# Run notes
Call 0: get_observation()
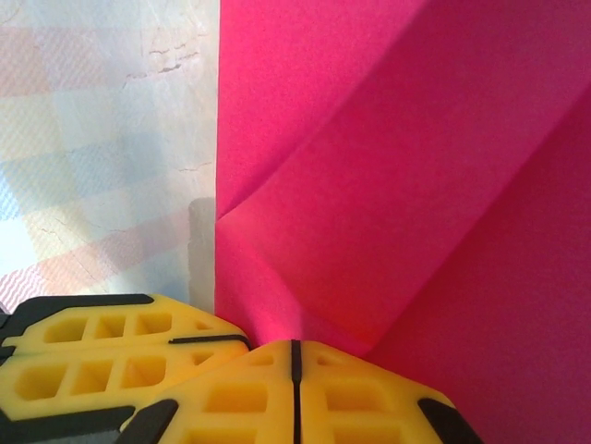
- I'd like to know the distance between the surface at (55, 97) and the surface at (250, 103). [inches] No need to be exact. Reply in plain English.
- Estimated: 5 inches.
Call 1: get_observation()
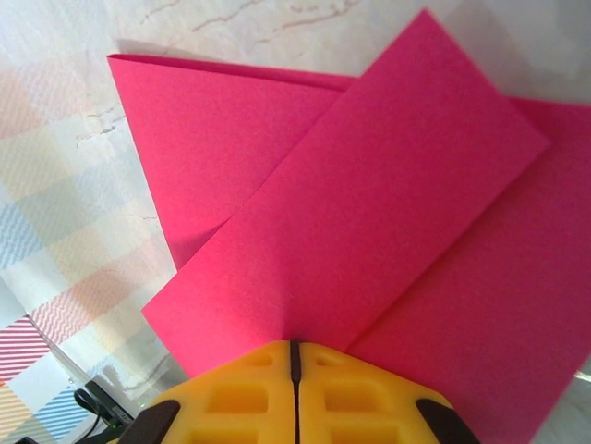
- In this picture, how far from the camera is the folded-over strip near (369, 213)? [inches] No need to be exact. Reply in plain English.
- The depth is 2 inches.
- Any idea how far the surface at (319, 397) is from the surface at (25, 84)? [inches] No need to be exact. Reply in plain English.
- About 5 inches.
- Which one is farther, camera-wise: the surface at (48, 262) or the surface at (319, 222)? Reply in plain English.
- Probably the surface at (48, 262).
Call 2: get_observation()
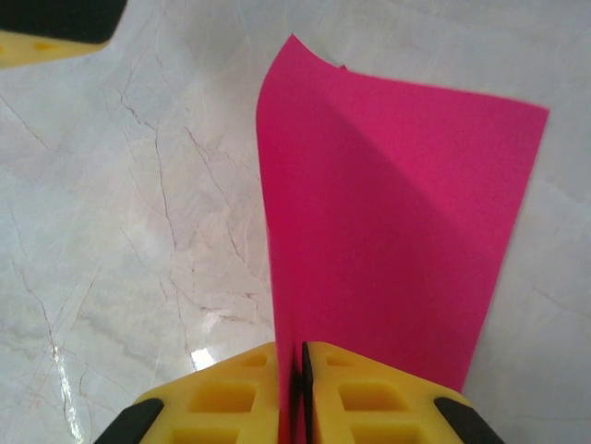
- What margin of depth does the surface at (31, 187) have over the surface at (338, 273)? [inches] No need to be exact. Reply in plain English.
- The surface at (31, 187) is 3 inches farther back.
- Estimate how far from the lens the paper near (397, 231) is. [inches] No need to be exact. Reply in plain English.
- It's roughly 4 inches from the lens.
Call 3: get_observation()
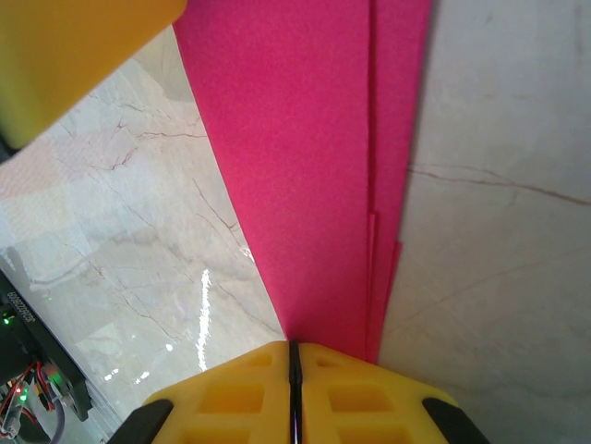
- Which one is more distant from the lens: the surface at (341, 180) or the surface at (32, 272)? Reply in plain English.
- The surface at (32, 272), it's more distant.
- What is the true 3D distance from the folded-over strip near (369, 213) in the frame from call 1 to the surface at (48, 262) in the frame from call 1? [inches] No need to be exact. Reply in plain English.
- Roughly 10 inches.
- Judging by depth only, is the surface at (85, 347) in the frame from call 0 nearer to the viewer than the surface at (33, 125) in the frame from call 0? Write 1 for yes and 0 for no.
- 1
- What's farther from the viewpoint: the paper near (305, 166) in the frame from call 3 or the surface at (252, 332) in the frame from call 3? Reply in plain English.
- The surface at (252, 332) in the frame from call 3 is further away.
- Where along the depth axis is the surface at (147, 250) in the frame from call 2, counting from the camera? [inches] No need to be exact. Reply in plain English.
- About 6 inches.
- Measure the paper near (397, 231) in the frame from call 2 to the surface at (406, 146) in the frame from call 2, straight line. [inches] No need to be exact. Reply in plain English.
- 1 inch or so.
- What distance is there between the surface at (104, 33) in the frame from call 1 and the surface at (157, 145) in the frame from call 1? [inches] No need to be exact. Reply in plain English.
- Roughly 1 inch.
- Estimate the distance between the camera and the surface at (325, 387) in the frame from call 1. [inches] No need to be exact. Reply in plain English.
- 3 inches or so.
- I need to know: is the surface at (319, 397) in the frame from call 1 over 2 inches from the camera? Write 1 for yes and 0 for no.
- 1
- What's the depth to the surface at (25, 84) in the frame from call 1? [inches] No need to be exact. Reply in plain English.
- The depth is 5 inches.
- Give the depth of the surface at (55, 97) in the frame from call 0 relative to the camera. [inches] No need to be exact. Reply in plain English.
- Somewhere near 6 inches.
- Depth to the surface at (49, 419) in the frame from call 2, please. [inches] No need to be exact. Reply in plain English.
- It's about 5 inches away.
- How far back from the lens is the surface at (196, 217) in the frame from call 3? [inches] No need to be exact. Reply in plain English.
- Approximately 4 inches.
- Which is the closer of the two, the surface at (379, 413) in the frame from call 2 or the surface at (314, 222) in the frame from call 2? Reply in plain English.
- The surface at (379, 413) in the frame from call 2, by the look of it.
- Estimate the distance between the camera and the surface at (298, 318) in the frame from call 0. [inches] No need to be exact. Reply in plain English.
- Depth: 4 inches.
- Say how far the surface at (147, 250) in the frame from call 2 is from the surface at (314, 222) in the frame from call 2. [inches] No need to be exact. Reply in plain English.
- The distance is about 3 inches.
